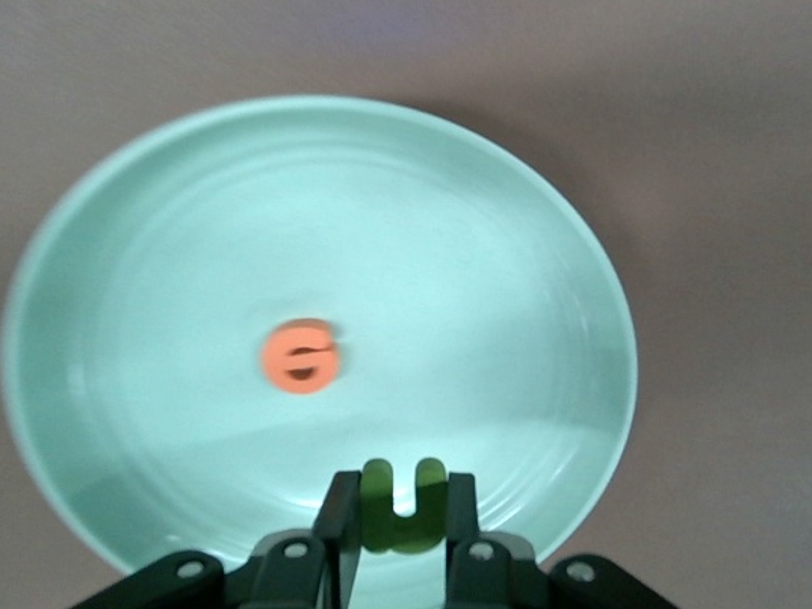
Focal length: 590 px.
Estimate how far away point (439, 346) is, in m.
0.207
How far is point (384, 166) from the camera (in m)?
0.177
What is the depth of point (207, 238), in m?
0.185
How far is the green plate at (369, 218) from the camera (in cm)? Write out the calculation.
True span ≈ 18.9 cm
Edge pixels: (2, 341), (629, 319)
Span in pixels = √((629 - 2)² + (341 - 319)²) = 627 px
Depth = focal length · true span / span in pixels = 590 · 18.9 / 627 = 17.8 cm
